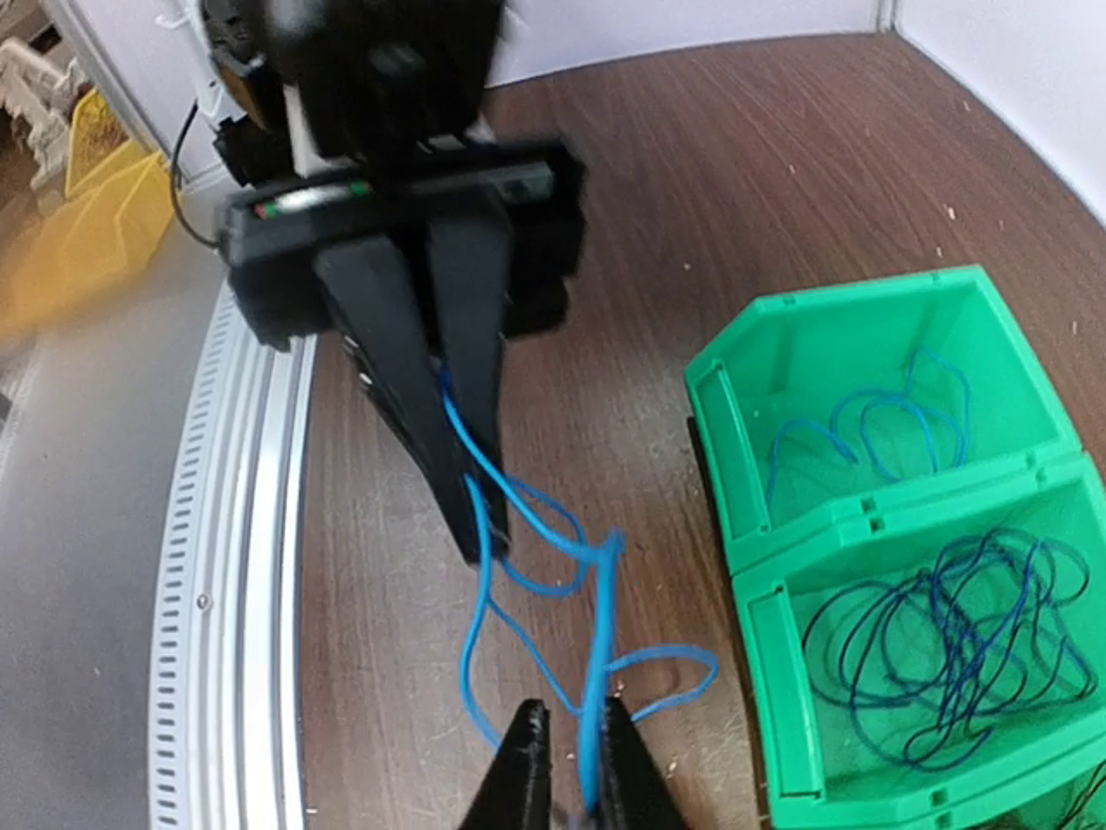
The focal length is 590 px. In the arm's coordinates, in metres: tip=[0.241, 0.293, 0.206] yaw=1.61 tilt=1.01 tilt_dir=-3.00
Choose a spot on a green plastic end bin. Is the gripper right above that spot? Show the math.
Green plastic end bin: pixel (804, 350)
Spot straight below the gripper: (633, 745)
Error right in the image: about 0.110 m
Error up in the image: about 0.190 m
Image right, in the arm's axes = (cos(yaw), sin(yaw)) = (cos(1.61), sin(1.61)) = (-0.039, 0.999)
Image up, in the arm's axes = (-sin(yaw), cos(yaw)) = (-0.999, -0.039)
Move = error right * image right + error up * image up = 0.110 * (-0.039, 0.999) + 0.190 * (-0.999, -0.039) = (-0.194, 0.102) m
New position = tip + move = (0.241, 0.293) + (-0.194, 0.102) = (0.047, 0.395) m
Length of the move = sqrt((-0.194)^2 + 0.102^2) = 0.219 m
Lined up (within 0.02 m)? 0.219 >= 0.02, so no
